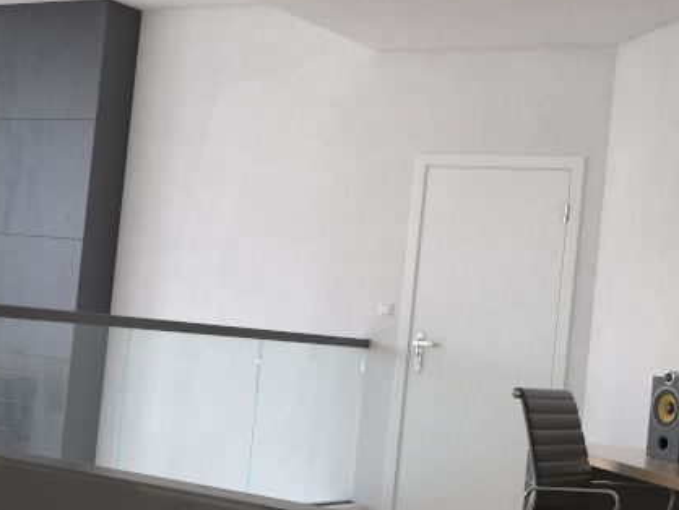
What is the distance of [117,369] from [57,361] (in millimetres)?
384

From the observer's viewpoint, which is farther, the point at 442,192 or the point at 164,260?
the point at 164,260

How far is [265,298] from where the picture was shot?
831 centimetres

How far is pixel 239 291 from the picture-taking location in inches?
331

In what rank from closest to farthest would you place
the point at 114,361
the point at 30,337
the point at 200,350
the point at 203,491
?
the point at 203,491 < the point at 30,337 < the point at 114,361 < the point at 200,350

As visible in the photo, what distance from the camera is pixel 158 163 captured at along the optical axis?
882 centimetres

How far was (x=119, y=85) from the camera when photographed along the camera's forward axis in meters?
8.87

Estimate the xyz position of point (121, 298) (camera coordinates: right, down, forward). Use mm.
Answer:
(-1354, 267, 8877)

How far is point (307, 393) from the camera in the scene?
745 centimetres

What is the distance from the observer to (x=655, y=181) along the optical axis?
6.72m

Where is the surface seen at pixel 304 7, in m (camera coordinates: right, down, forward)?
(-0.17, -1.22, 7.12)

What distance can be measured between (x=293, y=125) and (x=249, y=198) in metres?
0.50

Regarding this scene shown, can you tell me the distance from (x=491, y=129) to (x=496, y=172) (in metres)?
0.24

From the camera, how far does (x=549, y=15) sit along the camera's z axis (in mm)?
6811

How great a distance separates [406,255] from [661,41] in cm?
183

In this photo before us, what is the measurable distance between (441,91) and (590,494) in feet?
9.92

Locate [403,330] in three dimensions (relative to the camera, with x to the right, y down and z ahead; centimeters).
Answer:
(34, 41, 780)

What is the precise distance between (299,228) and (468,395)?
1431 millimetres

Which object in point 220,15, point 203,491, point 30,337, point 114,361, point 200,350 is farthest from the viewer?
point 220,15

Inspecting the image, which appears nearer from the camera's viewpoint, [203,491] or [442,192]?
[203,491]

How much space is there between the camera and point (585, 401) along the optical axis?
284 inches

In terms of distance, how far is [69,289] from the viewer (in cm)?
868

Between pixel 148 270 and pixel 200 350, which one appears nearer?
pixel 200 350
